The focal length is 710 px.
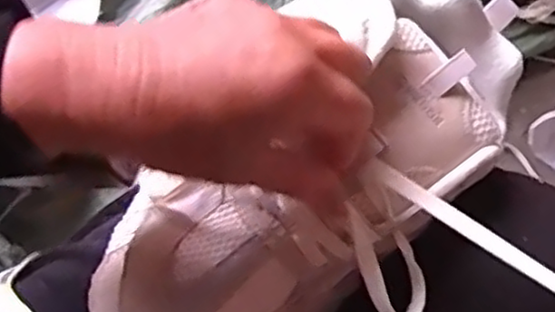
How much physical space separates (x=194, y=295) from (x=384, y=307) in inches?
3.46

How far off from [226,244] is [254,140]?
0.239ft

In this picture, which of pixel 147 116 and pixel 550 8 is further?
pixel 550 8

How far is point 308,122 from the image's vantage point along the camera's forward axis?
28.1 cm

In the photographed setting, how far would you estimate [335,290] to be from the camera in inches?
14.47

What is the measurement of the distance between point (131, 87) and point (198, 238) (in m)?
0.10

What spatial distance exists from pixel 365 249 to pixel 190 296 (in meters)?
0.08

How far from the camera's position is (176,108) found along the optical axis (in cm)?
26.4

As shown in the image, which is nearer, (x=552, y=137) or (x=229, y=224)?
(x=229, y=224)

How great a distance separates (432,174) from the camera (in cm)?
33.4

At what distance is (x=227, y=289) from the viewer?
32.7 centimetres

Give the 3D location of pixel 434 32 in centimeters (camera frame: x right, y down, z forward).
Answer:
(8.4, -6.6, 37.5)

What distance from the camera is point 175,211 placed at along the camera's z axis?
13.81 inches

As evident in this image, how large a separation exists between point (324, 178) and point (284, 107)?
0.05 metres

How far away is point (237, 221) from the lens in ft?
1.10

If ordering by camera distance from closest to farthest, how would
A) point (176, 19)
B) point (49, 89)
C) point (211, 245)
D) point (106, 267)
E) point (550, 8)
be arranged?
point (49, 89)
point (176, 19)
point (211, 245)
point (106, 267)
point (550, 8)

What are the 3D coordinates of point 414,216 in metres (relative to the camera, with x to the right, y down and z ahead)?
(0.066, 0.029, 0.335)

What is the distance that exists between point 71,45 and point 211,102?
0.06m

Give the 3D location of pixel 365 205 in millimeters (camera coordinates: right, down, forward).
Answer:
(42, 23, 332)

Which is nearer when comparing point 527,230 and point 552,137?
point 527,230

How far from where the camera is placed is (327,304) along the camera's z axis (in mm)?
371

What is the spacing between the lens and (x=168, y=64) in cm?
27.0

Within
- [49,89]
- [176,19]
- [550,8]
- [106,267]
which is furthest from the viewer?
[550,8]
